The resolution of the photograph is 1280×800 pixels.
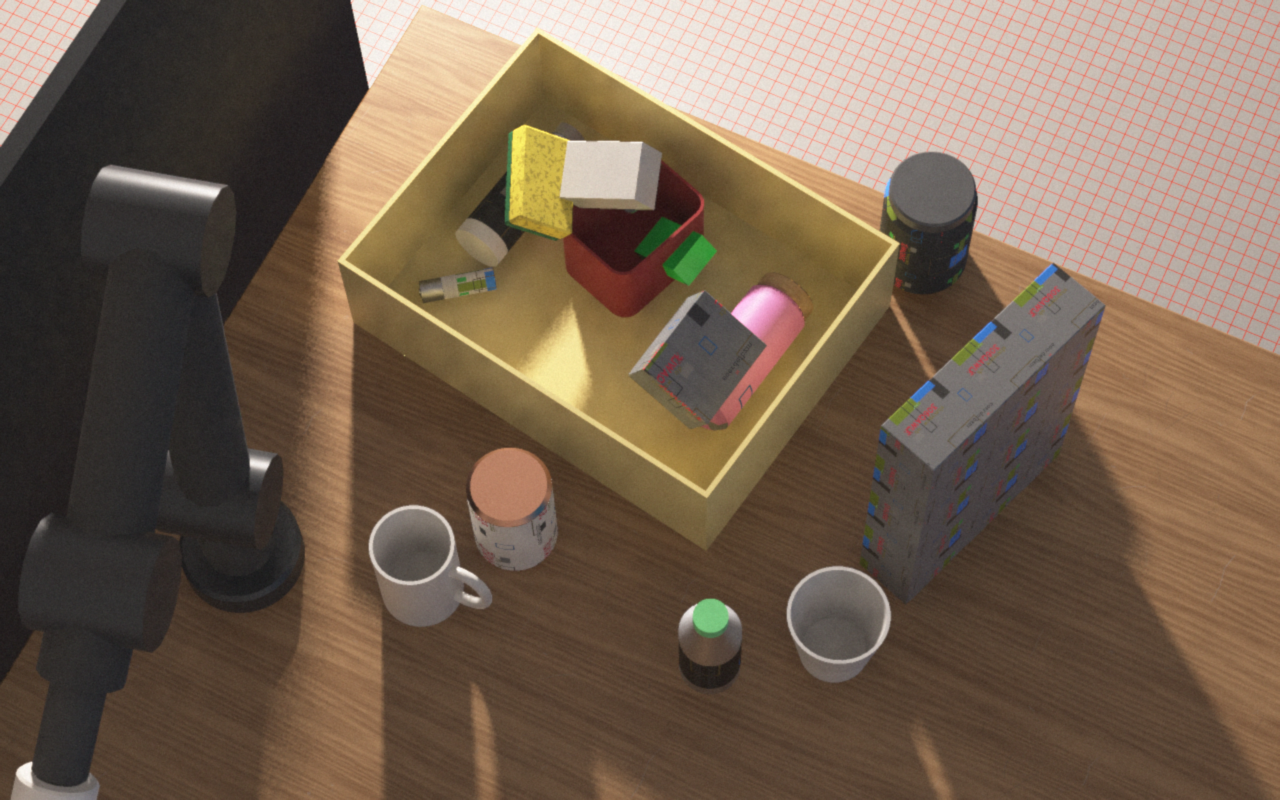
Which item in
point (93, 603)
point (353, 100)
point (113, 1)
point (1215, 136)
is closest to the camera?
point (93, 603)

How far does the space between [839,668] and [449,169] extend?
23.50 inches

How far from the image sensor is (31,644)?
2303 mm

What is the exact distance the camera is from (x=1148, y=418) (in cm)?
237.7

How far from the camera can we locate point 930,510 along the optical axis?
212.3 cm

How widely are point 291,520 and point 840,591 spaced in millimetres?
488

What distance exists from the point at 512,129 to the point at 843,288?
354 millimetres

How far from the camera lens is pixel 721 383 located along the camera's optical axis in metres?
2.284

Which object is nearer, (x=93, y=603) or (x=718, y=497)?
(x=93, y=603)

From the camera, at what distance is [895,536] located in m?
2.204

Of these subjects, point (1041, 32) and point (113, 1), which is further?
point (1041, 32)

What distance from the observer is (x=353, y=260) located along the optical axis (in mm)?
2343

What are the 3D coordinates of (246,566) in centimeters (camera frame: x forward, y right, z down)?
(227.5, -34.2, 14.5)

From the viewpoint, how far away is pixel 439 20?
2.575 meters

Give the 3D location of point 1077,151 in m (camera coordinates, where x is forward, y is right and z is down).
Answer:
(3.321, 0.556, -0.316)

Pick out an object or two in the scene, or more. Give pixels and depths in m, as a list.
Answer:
- bin (618, 238): 2.460 m
- block (611, 175): 2.336 m

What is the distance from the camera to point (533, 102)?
2.509 metres

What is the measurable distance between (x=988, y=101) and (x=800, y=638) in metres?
1.269
